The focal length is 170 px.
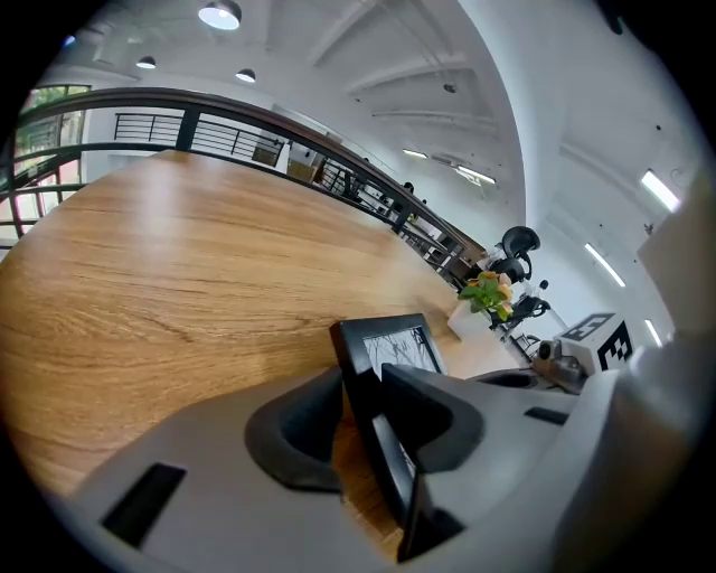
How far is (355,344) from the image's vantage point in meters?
0.11

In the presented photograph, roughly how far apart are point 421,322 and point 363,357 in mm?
70

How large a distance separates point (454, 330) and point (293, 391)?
12.78 inches

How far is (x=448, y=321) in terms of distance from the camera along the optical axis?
0.32 metres

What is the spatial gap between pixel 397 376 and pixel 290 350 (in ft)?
0.27

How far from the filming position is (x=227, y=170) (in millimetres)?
343

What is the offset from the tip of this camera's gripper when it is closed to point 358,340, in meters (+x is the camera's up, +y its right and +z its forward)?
(0.016, -0.008, -0.001)

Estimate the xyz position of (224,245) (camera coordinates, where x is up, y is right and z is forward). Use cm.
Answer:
(4.5, -15.4, 16.1)

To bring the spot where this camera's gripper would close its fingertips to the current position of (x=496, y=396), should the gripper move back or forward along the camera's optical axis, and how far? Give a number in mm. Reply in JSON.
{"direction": "back", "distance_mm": 62}

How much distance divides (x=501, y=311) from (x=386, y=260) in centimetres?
27.2

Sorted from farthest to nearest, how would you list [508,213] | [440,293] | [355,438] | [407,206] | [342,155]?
[508,213] > [407,206] > [342,155] > [440,293] > [355,438]

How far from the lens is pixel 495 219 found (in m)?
3.85

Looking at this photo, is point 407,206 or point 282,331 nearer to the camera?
point 282,331

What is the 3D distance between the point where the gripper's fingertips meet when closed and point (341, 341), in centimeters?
2.5

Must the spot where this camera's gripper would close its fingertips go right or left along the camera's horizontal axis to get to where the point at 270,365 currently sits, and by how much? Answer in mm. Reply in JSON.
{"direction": "left", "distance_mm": 70}

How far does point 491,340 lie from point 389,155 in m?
6.79

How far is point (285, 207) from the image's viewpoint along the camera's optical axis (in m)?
0.34

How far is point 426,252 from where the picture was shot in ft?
8.03

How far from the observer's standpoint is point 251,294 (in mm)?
139

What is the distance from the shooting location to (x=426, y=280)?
47.8 cm

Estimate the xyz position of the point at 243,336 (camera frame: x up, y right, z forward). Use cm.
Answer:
(-3.8, -8.5, 10.8)

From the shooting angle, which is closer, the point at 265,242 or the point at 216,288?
the point at 216,288

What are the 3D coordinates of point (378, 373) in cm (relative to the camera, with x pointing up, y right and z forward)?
(-6.0, 1.4, 10.7)

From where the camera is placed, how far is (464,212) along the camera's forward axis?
440.1 centimetres

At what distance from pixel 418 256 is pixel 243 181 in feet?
2.18

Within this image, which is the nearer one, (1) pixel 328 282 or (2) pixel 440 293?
(1) pixel 328 282

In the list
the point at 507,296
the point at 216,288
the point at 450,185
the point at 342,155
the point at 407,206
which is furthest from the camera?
the point at 450,185
